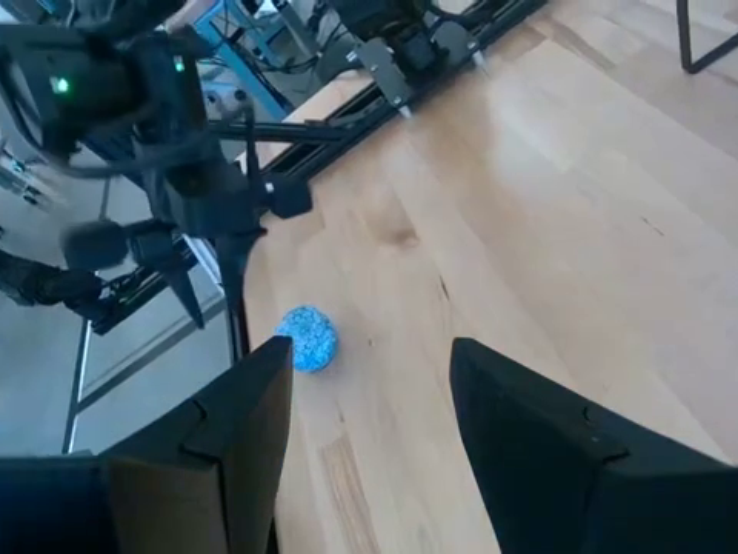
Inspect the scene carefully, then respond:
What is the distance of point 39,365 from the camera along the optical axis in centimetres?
266.1

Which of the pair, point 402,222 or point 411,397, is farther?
point 402,222

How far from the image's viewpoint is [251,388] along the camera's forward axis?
0.077 metres

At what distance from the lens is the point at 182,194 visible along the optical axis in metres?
0.316

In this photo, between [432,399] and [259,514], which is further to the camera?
[432,399]

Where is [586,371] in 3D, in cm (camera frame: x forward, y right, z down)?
(37.4, 15.7, 6.8)

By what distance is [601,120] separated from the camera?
481 mm

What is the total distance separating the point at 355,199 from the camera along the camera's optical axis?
2.024ft

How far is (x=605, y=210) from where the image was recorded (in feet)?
1.415

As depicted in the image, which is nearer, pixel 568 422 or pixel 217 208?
pixel 568 422

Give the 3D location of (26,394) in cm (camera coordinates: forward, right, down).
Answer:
(256.8, -186.9, 64.4)

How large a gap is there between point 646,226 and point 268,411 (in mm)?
405

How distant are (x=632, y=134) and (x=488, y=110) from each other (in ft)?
0.542

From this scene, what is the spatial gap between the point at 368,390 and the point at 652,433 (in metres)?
0.406

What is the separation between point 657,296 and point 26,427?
9.537ft

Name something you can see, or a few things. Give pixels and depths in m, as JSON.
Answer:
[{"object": "round blue patterned disc", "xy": [309, 340], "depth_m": 0.482}]

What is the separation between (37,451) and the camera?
222.8cm

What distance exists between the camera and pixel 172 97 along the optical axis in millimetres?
320
